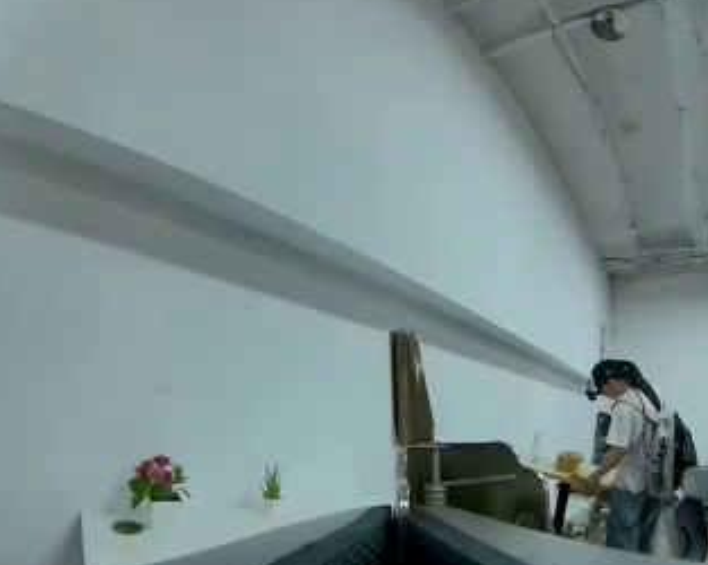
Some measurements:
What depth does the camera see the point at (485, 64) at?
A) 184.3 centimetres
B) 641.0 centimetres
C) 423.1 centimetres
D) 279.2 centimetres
A) 184.3 centimetres

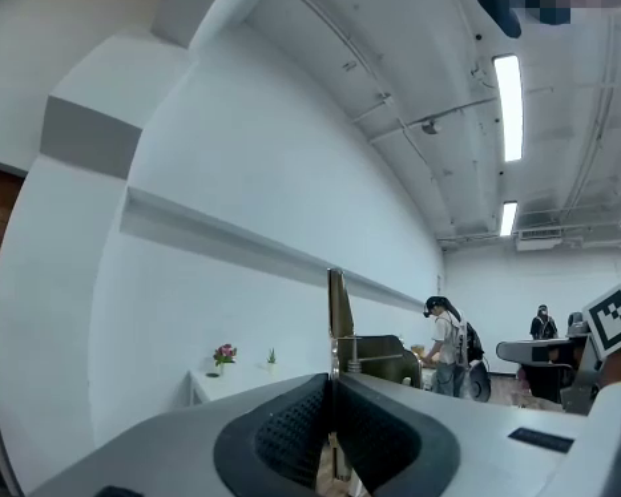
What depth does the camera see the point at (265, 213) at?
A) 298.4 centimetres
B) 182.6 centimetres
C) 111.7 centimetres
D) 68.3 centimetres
C) 111.7 centimetres

